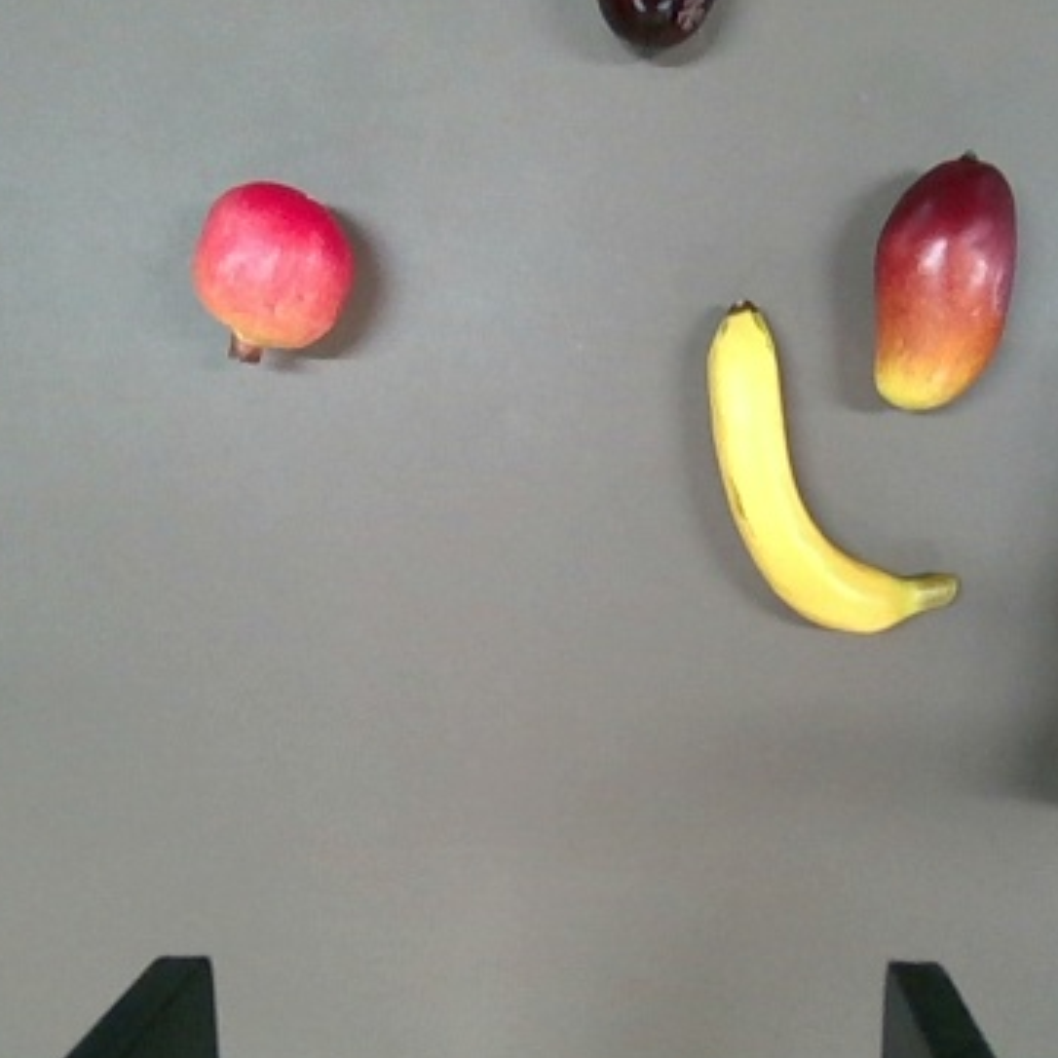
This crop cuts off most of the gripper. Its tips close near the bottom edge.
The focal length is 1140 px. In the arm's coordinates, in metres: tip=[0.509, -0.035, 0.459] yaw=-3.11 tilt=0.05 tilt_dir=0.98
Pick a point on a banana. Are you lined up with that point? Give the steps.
Banana: at (840, 594)
Spot straight below the gripper: (625, 601)
Gap right in the picture ≈ 0.111 m
Gap up in the picture ≈ 0.006 m
Picture right, in the arm's axes = (cos(yaw), sin(yaw)) = (cos(-3.11), sin(-3.11)) = (-1.000, -0.032)
Picture up, in the arm's axes = (-sin(yaw), cos(yaw)) = (0.032, -1.000)
Move = gap right * picture right + gap up * picture up = 0.111 * (-1.000, -0.032) + 0.006 * (0.032, -1.000) = (-0.111, -0.010) m
Target = tip + move = (0.509, -0.035) + (-0.111, -0.010) = (0.398, -0.045) m
Distance to move = sqrt((-0.111)^2 + (-0.010)^2) = 0.111 m
Lined up (within 0.02 m)? 0.111 >= 0.02, so no
